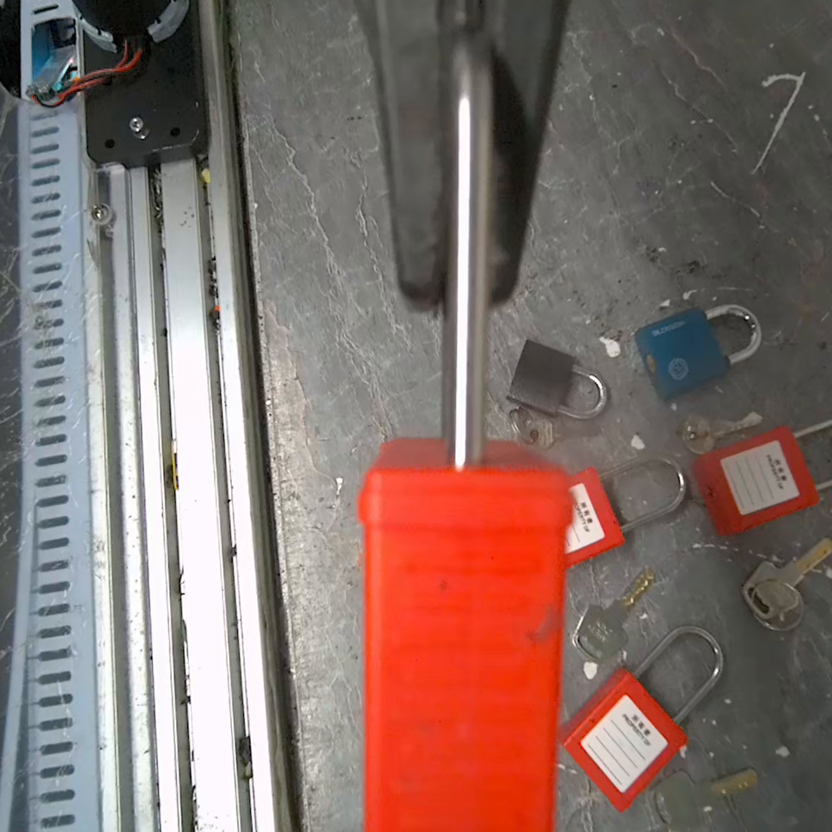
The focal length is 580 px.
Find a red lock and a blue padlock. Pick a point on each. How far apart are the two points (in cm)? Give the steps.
Red lock: at (600, 529), depth ~ 28.3 cm
Blue padlock: at (681, 350), depth ~ 30.2 cm
Offset across the image ~ 9.8 cm
Depth offset = 30.2 - 28.3 = 1.9 cm
Total distance = sqrt(offset across the image**2 + depth offset**2) = sqrt(9.8**2 + 1.9**2) = 10.0 cm
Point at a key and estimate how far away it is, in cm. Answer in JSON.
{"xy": [600, 636], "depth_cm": 29.2}
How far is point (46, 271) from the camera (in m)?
0.341
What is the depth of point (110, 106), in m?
0.350
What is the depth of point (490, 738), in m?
0.058
